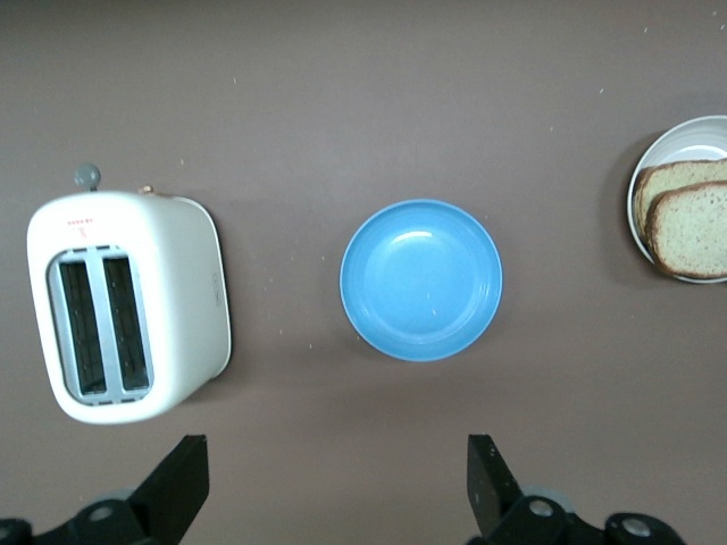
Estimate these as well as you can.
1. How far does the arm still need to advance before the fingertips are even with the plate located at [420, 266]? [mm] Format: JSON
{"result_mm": 393}
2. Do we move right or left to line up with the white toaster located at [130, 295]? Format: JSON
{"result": "left"}
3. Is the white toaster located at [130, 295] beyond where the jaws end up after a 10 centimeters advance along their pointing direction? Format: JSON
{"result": true}
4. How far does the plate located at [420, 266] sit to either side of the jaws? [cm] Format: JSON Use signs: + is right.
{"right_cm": 7.7}
